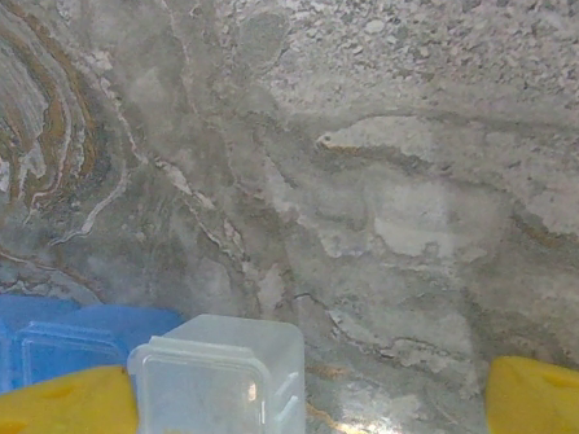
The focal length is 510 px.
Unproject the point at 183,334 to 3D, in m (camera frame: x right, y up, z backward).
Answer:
(-0.020, -0.023, -0.099)

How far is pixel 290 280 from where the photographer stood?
107 mm

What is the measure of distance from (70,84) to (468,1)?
0.091 meters

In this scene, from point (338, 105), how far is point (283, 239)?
30 millimetres

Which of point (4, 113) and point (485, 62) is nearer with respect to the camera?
point (485, 62)

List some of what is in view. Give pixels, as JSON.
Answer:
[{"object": "clear lid", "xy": [218, 413]}]

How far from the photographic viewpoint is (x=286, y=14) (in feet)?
0.329

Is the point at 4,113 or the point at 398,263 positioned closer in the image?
the point at 398,263

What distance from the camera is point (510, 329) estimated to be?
93 mm

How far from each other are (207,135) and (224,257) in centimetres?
2.7

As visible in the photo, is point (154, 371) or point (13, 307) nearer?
point (154, 371)

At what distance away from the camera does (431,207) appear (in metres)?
0.095

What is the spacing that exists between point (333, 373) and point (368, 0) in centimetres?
7.5

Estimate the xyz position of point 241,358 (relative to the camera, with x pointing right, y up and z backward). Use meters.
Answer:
(-0.008, -0.025, -0.091)

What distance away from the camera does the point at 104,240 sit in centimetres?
12.3

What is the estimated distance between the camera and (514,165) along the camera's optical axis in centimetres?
8.9

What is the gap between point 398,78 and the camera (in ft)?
0.309

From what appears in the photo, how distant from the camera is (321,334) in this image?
0.349 ft
